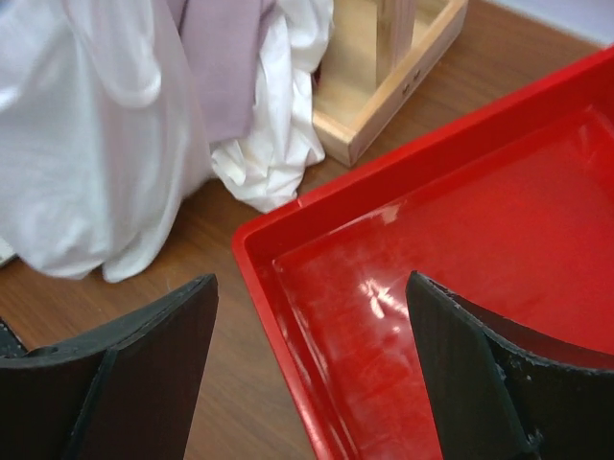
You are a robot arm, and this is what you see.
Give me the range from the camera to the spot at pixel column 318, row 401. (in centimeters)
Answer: 32.7 cm
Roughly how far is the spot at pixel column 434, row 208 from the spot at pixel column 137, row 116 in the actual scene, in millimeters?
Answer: 304 mm
